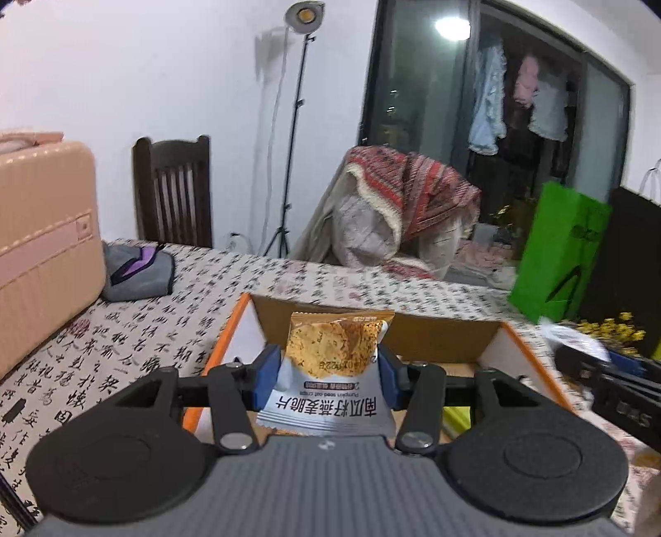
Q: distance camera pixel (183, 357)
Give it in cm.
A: 31.7
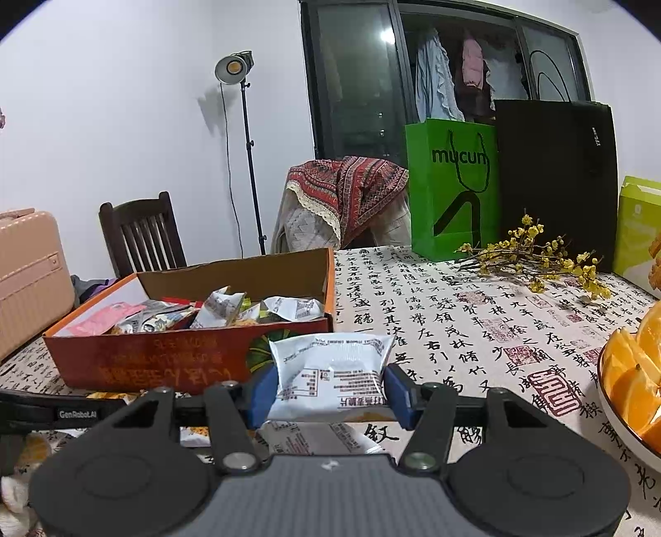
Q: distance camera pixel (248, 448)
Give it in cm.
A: 6.1
